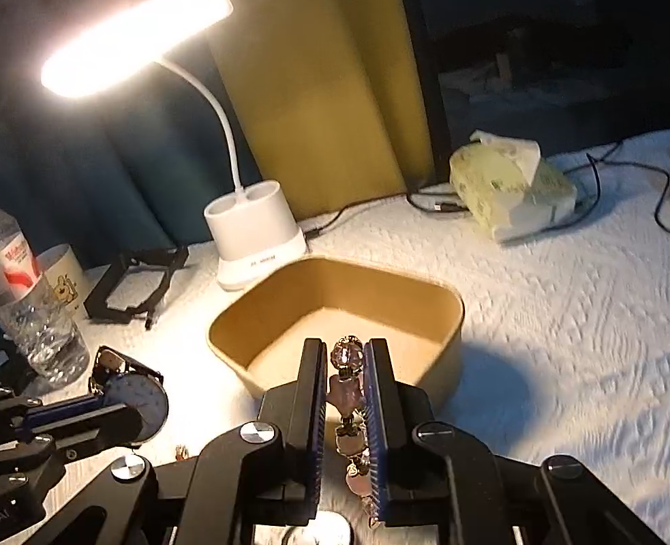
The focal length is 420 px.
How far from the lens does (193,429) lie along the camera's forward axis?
0.281 metres

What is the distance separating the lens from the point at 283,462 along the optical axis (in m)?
0.078

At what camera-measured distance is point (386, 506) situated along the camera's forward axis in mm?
69

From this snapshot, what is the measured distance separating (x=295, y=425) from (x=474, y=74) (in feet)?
1.542

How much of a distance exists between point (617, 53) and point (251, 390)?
57.5 cm

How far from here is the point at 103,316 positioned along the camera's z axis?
1.424 ft

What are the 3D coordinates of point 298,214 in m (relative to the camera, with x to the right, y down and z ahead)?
(-0.047, -0.073, 0.524)

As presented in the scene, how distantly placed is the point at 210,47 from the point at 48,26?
0.720 ft

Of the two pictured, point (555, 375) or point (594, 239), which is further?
point (594, 239)

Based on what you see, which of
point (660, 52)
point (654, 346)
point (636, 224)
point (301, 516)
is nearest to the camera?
point (301, 516)

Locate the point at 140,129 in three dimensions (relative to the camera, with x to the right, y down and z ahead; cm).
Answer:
(-24.2, -17.3, 45.8)

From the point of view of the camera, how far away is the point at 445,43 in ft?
1.352

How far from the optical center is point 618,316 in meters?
0.242

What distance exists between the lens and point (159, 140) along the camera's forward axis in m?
0.468

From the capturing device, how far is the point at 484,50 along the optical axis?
41.7cm

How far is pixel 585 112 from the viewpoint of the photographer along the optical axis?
44.7 centimetres

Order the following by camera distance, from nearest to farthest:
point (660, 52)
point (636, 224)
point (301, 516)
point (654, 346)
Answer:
1. point (301, 516)
2. point (654, 346)
3. point (636, 224)
4. point (660, 52)

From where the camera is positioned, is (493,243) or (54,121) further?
(54,121)

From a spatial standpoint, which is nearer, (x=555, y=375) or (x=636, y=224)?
(x=555, y=375)

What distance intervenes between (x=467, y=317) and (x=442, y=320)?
4.8cm

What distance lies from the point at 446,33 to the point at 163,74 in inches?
13.07

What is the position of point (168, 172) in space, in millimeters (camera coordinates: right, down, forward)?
(-214, -124, 495)

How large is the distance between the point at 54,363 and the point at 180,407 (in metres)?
0.169
